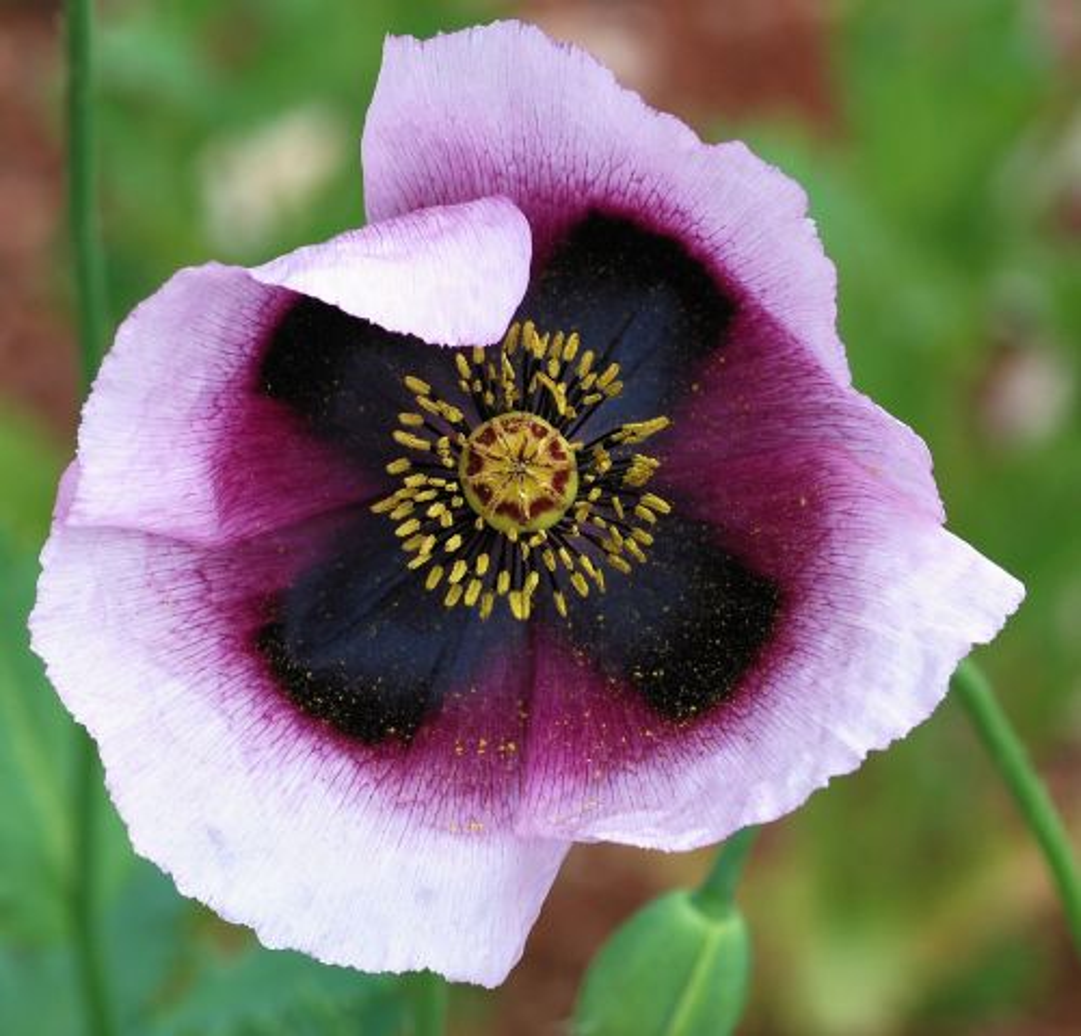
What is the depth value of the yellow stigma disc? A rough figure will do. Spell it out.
three hundred fifteen millimetres
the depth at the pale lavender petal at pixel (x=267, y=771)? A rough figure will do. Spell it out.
two hundred ninety-seven millimetres
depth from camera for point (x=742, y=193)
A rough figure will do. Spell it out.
two hundred ninety-two millimetres
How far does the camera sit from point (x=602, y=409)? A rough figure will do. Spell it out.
three hundred twenty-six millimetres
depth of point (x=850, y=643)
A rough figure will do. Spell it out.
two hundred ninety-four millimetres
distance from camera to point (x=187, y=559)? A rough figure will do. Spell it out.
three hundred one millimetres
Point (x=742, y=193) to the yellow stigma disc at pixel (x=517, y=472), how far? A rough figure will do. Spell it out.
forty-two millimetres
